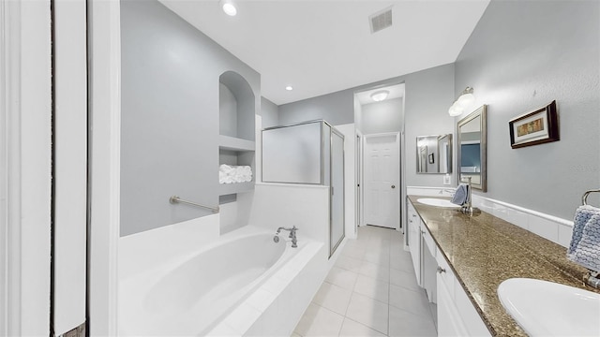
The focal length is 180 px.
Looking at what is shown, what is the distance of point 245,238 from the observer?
2100mm

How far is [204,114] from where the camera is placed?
178 centimetres

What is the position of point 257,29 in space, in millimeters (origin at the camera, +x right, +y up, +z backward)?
(-411, 1340, -1750)

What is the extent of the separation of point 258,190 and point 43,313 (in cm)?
213

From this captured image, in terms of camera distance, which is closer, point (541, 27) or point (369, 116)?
point (541, 27)

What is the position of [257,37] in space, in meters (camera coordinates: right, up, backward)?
(-0.44, 1.34, -1.86)

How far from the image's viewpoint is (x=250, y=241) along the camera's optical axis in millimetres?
2127

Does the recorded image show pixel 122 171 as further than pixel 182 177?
No

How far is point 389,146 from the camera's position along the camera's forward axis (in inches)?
140

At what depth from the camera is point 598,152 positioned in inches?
30.0

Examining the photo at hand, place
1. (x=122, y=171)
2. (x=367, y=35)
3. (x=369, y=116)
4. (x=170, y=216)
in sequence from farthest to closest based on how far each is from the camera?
1. (x=369, y=116)
2. (x=367, y=35)
3. (x=170, y=216)
4. (x=122, y=171)

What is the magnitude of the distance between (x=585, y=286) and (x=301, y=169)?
6.48ft

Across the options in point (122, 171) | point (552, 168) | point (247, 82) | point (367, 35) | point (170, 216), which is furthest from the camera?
point (247, 82)

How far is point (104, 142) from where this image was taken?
0.36 meters

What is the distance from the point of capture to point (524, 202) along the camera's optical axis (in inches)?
45.4

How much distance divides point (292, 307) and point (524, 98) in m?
2.09

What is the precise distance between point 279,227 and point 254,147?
3.55 feet

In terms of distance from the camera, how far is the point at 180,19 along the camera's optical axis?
5.22ft

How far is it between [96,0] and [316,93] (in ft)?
10.0

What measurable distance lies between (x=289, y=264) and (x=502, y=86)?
2.16m

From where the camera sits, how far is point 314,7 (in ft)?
5.02

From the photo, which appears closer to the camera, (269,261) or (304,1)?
(304,1)

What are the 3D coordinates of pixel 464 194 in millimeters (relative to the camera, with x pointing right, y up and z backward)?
(1391, -218, -1537)
